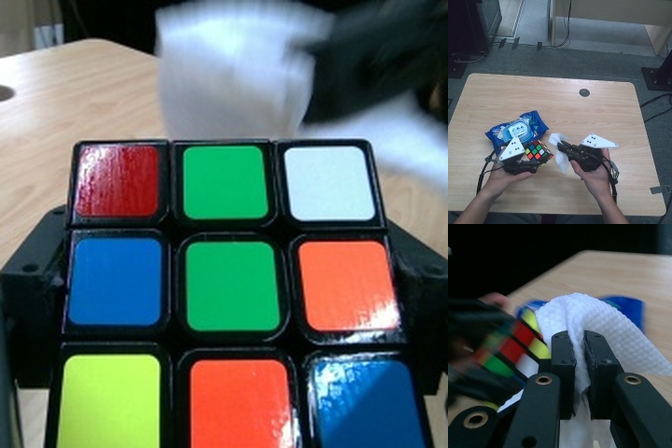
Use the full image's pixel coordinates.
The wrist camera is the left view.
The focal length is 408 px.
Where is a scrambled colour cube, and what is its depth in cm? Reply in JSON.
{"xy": [222, 300], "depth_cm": 7.5}
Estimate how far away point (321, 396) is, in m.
0.066
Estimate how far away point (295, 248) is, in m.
0.078
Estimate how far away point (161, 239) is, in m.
0.081
